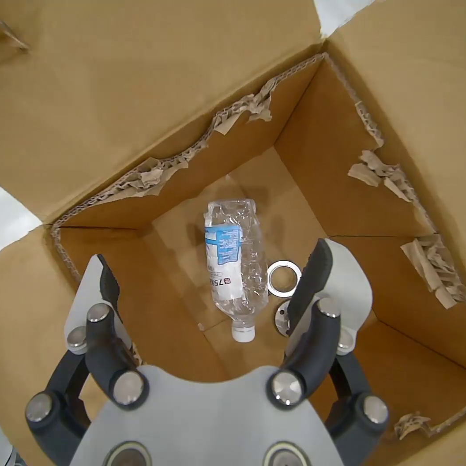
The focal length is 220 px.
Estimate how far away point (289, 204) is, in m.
0.290
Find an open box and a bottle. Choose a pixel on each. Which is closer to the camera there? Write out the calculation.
Open box: pixel (162, 109), depth ≈ 13.1 cm
Bottle: pixel (232, 272), depth ≈ 24.8 cm
Comparison: 13.1 < 24.8
Answer: open box
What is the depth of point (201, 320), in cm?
30.0
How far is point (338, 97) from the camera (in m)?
0.149
